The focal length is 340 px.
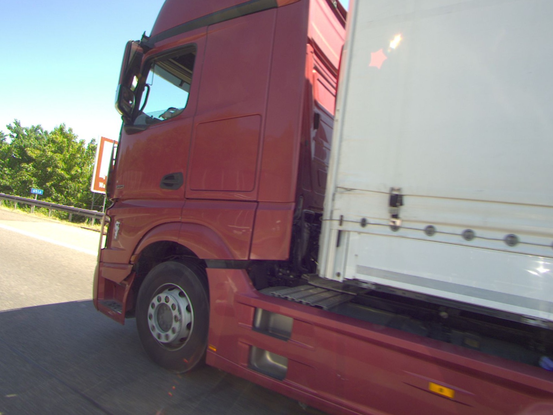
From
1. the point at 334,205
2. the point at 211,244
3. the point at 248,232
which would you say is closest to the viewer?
the point at 334,205

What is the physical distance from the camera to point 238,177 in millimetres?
2725

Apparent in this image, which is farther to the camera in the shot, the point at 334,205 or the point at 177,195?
the point at 177,195

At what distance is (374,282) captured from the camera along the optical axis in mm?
3541

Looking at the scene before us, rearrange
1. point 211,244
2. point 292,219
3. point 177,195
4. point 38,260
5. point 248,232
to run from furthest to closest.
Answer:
point 38,260 → point 177,195 → point 211,244 → point 248,232 → point 292,219

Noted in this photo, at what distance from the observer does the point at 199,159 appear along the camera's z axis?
9.95 ft

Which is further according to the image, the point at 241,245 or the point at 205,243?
the point at 205,243

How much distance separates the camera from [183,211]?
10.5ft

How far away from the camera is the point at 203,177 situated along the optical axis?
295 centimetres

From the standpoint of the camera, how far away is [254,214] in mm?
2662

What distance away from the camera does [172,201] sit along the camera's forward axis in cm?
329

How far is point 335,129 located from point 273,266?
103cm

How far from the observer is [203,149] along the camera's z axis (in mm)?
3002

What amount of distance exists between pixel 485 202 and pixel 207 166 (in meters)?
2.07

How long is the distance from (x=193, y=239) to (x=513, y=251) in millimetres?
2277

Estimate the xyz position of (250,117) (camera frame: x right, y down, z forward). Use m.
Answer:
(-0.21, -0.69, 2.74)

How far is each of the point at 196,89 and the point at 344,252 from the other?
69.7 inches

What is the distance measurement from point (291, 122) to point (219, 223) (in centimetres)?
96

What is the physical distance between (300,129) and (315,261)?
0.91m

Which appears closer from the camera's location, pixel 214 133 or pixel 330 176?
pixel 330 176

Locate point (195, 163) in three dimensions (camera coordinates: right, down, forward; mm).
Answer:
(-714, -377, 3028)

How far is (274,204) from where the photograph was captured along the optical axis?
8.30ft

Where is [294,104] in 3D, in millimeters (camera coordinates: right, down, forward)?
(134, -735, 2551)
